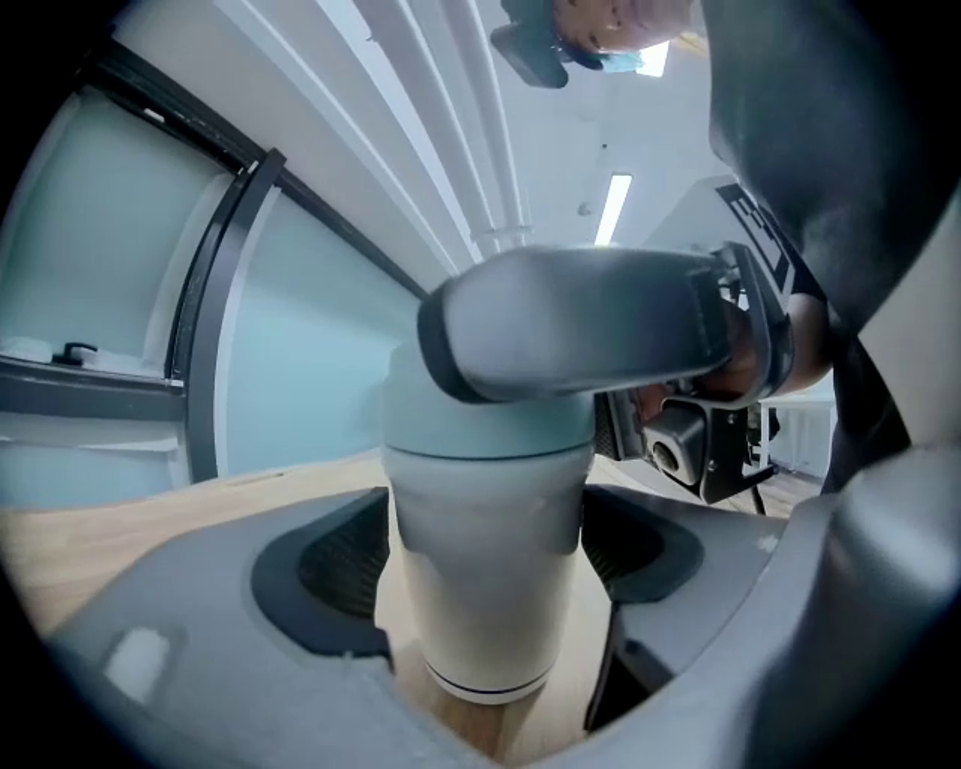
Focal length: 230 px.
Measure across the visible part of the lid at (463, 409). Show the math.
Real size ≈ 6.7 cm
Edges: (383, 391), (593, 438)
Size in the image = √((593 - 383)² + (438 - 391)²) = 215 px
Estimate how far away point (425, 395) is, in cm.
6.1
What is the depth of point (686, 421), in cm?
8.8
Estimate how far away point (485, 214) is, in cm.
123.8
